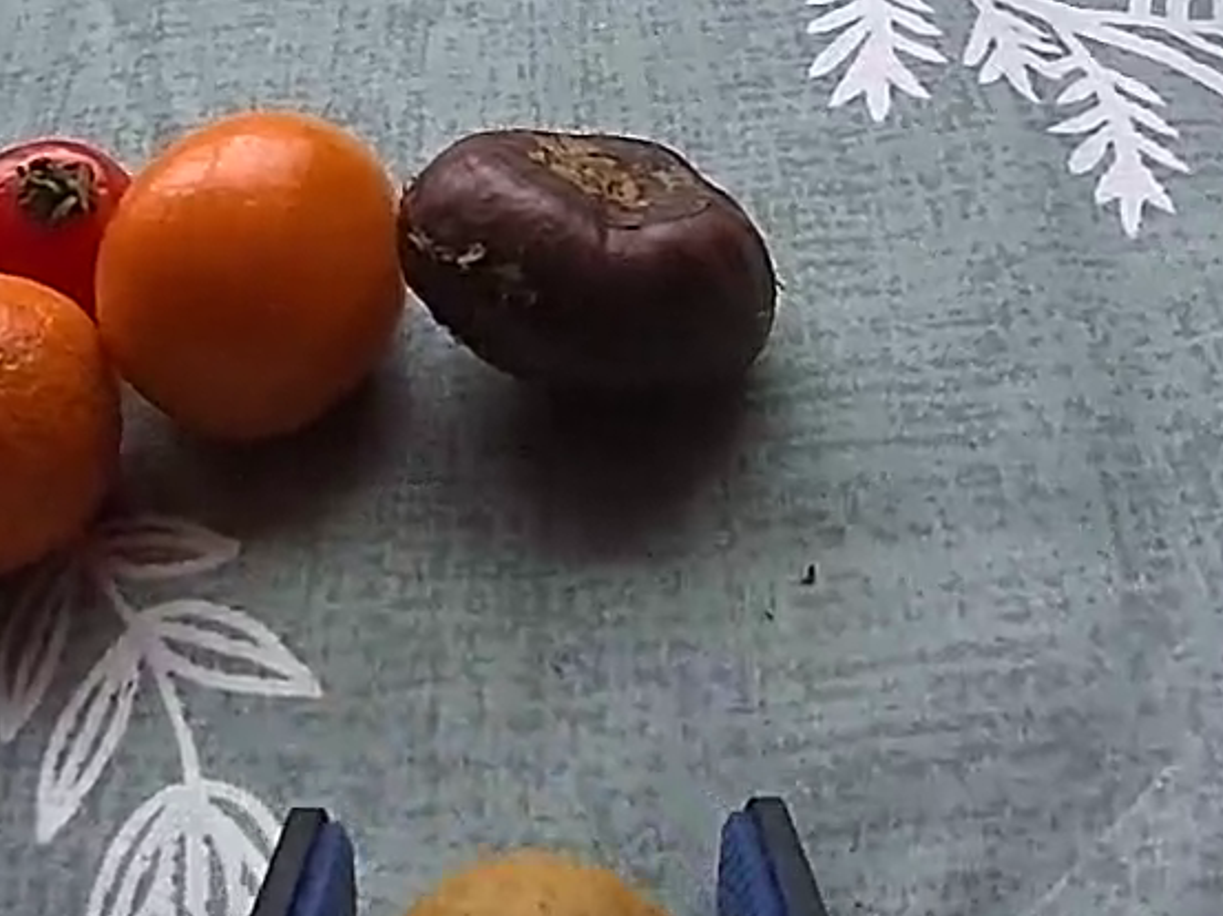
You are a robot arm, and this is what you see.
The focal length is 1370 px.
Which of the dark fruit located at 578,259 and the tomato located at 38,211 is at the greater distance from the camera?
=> tomato
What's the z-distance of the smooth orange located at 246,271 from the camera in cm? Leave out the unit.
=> 15.0
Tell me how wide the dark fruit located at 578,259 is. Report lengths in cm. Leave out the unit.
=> 4.2
